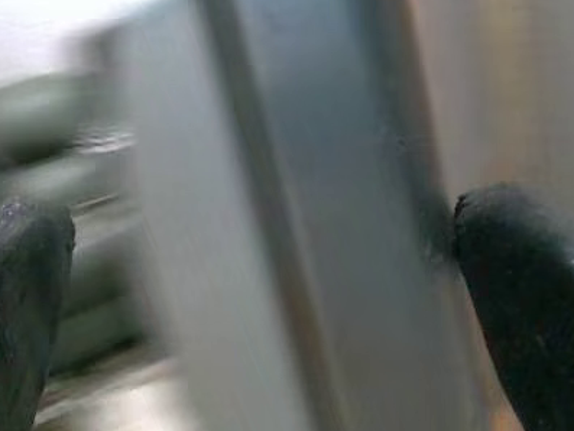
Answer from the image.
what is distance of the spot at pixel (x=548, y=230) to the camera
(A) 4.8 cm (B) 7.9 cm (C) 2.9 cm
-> B
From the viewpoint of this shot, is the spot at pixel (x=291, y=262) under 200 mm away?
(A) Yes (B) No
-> A
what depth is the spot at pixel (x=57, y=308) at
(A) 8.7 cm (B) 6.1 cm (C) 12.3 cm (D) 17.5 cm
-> A
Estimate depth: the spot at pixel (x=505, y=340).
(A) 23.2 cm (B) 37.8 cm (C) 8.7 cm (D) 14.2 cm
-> C
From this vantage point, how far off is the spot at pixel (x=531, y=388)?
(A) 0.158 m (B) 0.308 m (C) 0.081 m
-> C
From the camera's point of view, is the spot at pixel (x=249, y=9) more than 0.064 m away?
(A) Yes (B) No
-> A
